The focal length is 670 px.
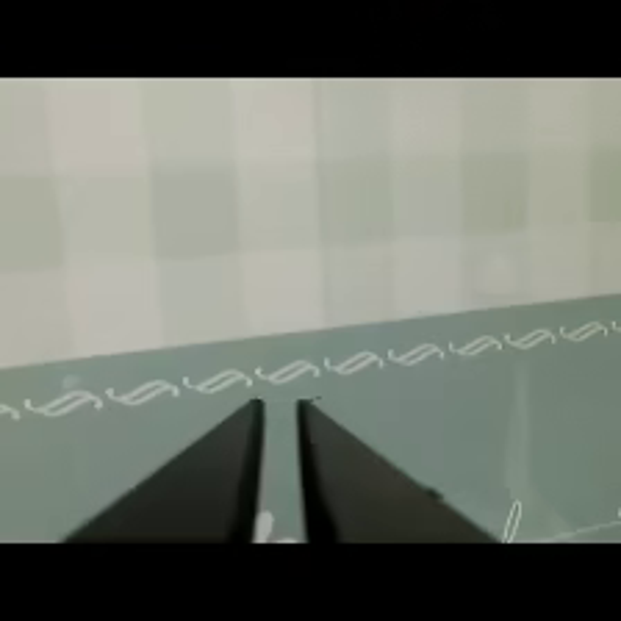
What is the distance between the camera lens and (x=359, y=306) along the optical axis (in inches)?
12.80

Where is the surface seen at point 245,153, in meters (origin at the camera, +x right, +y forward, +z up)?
(-0.020, 0.299, 0.075)

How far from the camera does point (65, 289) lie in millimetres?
284

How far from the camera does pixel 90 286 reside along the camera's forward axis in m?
0.29

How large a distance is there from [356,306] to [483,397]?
3.53 inches

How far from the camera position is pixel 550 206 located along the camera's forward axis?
1.144ft

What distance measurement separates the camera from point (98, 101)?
0.28 metres

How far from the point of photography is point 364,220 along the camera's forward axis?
12.59 inches

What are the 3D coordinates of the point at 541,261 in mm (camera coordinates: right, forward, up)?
(133, 352, 31)

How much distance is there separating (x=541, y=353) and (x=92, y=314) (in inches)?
9.21

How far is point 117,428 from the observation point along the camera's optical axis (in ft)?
0.98

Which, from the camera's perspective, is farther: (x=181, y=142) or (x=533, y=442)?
(x=533, y=442)

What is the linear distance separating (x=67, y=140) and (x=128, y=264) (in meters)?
0.06

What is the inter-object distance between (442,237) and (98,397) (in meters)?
0.18

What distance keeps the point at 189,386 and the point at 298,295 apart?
66 mm

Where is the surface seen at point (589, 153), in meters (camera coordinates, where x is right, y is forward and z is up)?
(0.158, 0.351, 0.088)

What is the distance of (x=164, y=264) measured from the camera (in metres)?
0.29

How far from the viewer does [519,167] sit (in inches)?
13.39

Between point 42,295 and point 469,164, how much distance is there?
0.693 feet

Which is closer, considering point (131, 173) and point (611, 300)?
point (131, 173)
